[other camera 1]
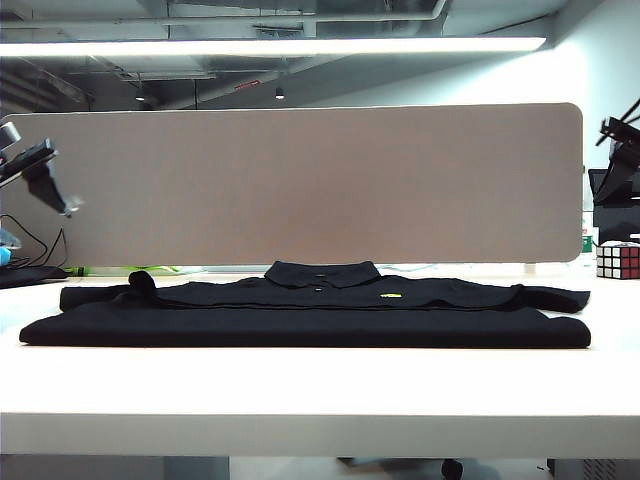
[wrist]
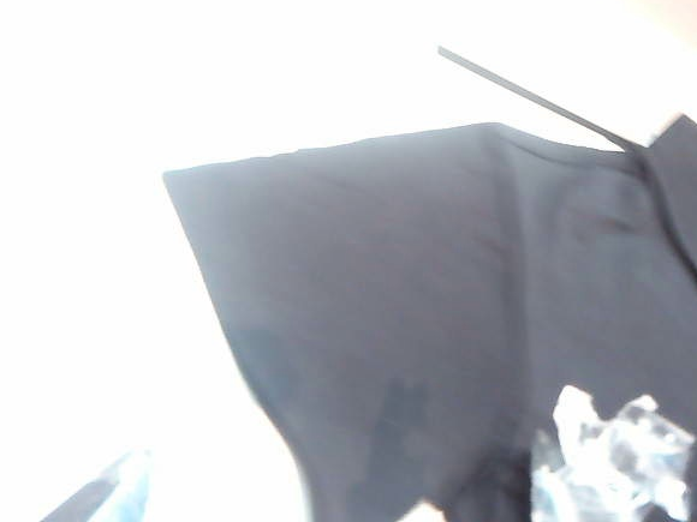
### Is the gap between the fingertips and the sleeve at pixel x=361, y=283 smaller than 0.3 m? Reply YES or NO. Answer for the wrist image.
YES

